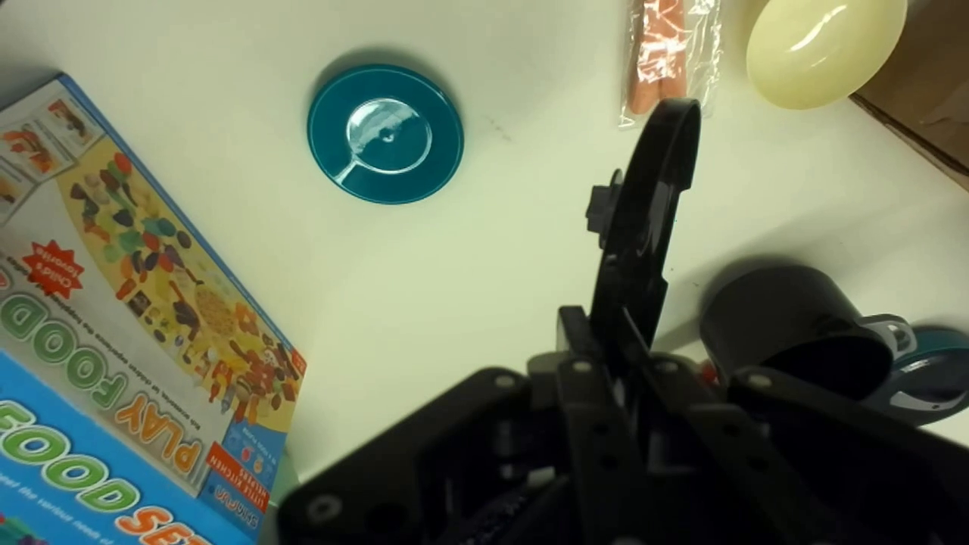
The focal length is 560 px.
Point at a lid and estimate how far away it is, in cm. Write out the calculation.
Position in the image: (384, 131)
Edge pixels: (308, 134), (462, 134)
Size in the image = 462 - 308 = 154 px
True size ≈ 9.8 cm
Depth = focal length * true size / size in the image = 560 * 9.8 / 154 = 35.6 cm
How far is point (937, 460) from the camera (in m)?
0.095
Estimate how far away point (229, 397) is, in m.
0.380
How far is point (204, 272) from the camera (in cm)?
39.7
